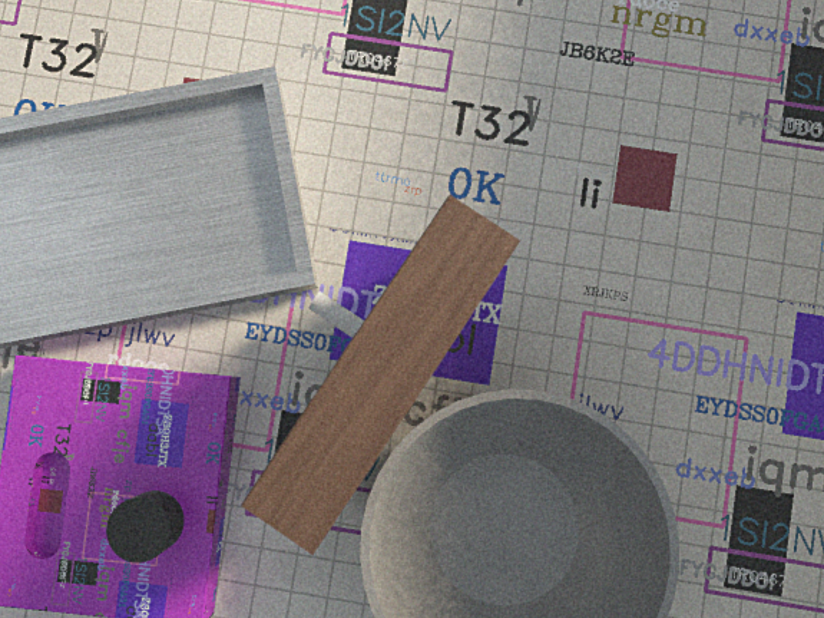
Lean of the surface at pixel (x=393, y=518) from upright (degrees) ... 31
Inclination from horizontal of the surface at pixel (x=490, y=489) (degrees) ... 0
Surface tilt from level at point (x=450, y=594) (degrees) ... 39
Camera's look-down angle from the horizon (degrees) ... 85
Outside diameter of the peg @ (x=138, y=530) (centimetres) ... 2.1
